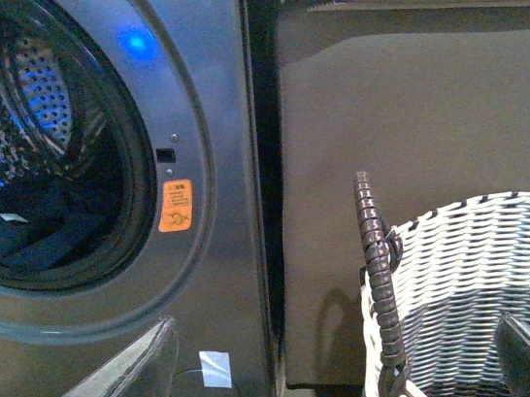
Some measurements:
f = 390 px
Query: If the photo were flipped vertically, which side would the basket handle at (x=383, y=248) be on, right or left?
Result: right
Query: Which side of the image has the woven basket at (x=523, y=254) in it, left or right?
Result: right
